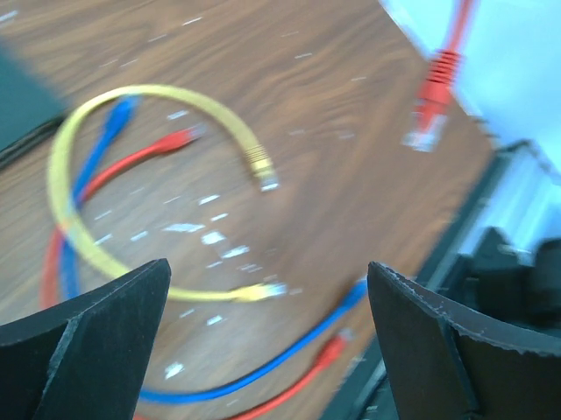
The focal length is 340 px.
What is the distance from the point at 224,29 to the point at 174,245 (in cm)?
23.6

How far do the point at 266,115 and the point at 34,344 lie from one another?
0.314 metres

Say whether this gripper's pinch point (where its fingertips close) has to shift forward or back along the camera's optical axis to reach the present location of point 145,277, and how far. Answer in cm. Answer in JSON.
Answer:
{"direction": "back", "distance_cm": 2.5}

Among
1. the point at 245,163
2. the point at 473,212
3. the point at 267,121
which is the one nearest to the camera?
the point at 245,163

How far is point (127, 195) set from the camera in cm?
27.7

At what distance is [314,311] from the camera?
32.2 centimetres

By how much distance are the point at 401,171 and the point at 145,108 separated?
292 millimetres

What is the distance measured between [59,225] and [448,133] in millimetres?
470

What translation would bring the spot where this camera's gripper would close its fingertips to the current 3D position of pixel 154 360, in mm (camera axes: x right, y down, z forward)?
(-92, 87, 109)

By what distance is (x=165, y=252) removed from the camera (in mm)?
279

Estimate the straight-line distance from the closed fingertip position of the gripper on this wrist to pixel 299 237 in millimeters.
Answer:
188

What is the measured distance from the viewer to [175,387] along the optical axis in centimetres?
25.9

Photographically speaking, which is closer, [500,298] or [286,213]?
[286,213]

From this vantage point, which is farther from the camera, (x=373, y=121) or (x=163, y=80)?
(x=373, y=121)

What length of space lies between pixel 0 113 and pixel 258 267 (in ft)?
0.729

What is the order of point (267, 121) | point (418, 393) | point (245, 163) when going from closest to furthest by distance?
1. point (418, 393)
2. point (245, 163)
3. point (267, 121)

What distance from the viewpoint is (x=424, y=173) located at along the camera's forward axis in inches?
17.08

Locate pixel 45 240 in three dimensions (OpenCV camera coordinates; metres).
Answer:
(-0.176, 0.020, 0.246)

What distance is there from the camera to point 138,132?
294mm

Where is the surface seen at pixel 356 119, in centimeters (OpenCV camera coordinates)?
(8.3, -11.1, 40.6)

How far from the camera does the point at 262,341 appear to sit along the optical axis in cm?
29.5

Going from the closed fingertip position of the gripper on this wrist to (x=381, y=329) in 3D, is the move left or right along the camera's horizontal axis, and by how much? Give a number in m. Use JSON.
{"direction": "right", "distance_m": 0.044}

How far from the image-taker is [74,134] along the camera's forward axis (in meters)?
0.272

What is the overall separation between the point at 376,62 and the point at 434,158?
0.486 ft

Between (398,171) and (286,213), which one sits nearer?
(286,213)

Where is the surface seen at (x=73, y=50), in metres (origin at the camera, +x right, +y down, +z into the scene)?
(-0.182, -0.139, 0.288)

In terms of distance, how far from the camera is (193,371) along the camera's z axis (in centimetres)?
26.6
